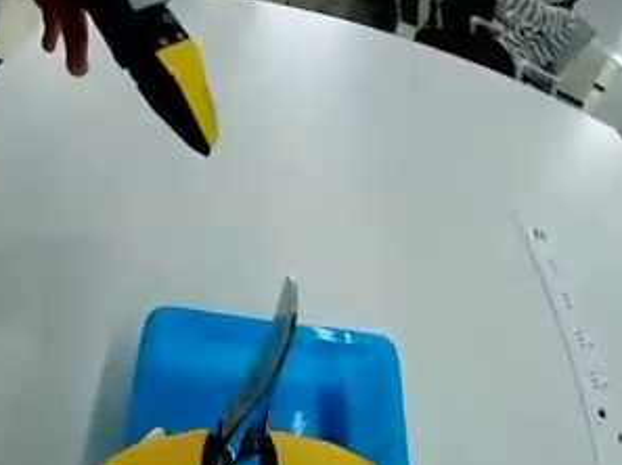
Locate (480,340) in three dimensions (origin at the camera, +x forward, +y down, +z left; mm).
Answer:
(306, 79, -128)

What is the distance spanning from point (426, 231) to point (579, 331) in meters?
0.177

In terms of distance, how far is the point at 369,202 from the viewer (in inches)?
14.76

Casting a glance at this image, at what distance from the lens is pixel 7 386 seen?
7.12 inches

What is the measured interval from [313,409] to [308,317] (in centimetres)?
6.4

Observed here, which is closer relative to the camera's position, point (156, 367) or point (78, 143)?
point (156, 367)

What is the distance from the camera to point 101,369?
20.8 centimetres

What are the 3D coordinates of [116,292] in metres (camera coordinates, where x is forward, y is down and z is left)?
(0.244, 0.036, 0.115)

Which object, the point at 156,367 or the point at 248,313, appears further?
the point at 248,313

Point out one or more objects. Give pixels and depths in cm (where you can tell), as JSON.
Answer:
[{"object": "tweezers", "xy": [264, 352]}, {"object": "container", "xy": [179, 352], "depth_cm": 20.6}]

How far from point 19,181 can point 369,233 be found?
0.273 m

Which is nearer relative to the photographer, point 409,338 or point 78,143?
point 409,338

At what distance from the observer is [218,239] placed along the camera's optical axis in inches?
11.71

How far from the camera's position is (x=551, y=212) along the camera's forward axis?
47.5 centimetres

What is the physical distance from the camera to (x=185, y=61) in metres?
0.166

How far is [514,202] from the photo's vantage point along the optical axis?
45.7 centimetres

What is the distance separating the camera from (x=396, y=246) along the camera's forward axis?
1.140 ft

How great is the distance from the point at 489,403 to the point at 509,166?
1.108ft
